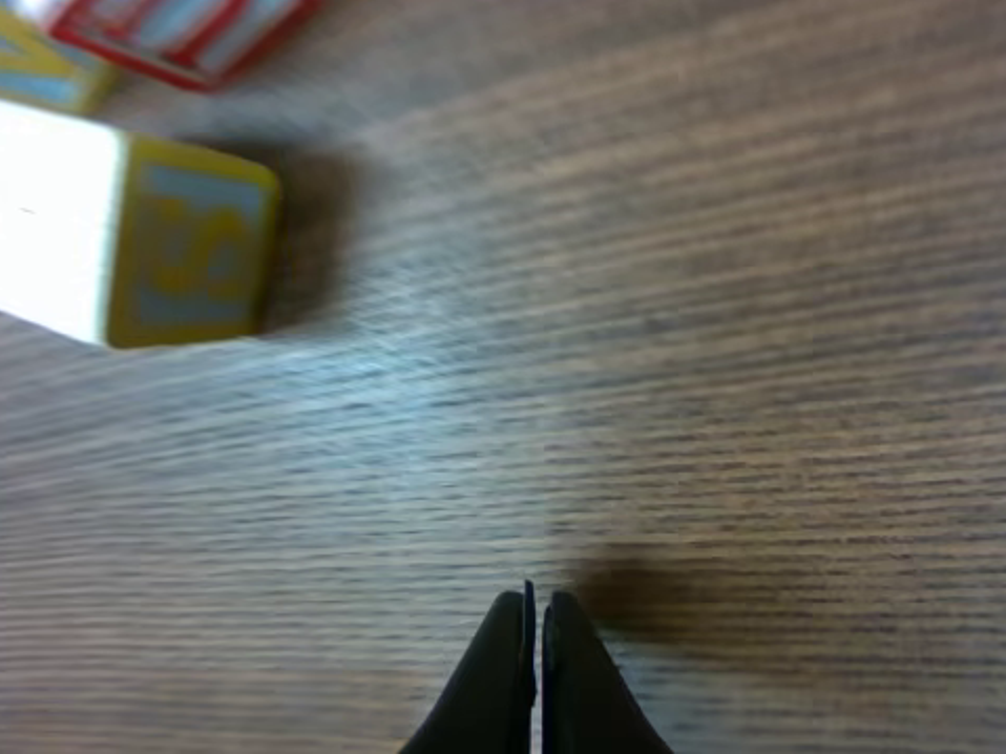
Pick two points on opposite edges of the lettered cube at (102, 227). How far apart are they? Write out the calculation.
Physical size ≈ 2.8 cm
Edges: (78, 337), (125, 132)
Size in pixels = √((125 - 78)² + (337 - 132)²) = 210 px
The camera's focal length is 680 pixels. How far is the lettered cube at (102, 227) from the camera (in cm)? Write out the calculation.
Depth = focal length × physical size / size in pixels = 680 × 2.8 / 210 = 9.1 cm
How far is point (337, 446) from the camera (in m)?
0.117
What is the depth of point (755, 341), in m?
0.092
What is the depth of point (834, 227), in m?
0.088
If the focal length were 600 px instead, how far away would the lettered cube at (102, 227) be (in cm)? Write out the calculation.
Depth = focal length × physical size / size in pixels = 600 × 2.8 / 210 = 8.0 cm
